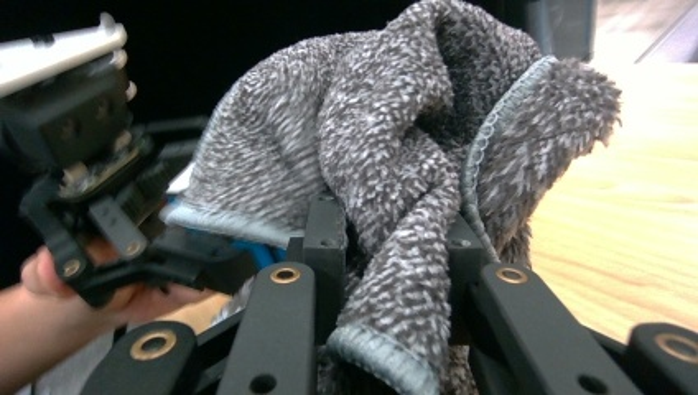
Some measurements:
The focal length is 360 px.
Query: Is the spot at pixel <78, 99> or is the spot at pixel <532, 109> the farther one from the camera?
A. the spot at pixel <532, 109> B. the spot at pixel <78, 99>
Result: B
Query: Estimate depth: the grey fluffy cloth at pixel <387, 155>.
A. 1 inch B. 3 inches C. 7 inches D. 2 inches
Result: B
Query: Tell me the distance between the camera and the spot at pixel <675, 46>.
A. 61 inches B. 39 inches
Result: A
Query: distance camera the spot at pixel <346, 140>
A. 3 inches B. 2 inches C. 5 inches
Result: A
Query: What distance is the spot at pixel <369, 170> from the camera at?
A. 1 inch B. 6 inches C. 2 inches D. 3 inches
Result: D
